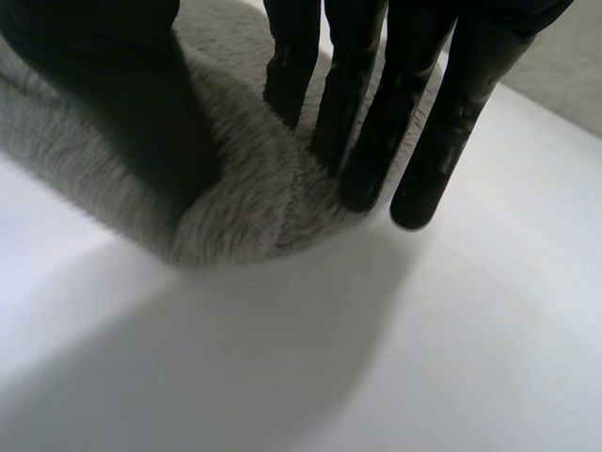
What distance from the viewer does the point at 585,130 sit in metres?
0.56

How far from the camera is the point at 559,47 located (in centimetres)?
54.9

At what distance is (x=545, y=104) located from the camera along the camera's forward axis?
582 millimetres

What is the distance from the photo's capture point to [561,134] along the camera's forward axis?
0.50m

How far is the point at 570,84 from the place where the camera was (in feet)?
1.83

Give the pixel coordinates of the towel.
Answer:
(235, 198)
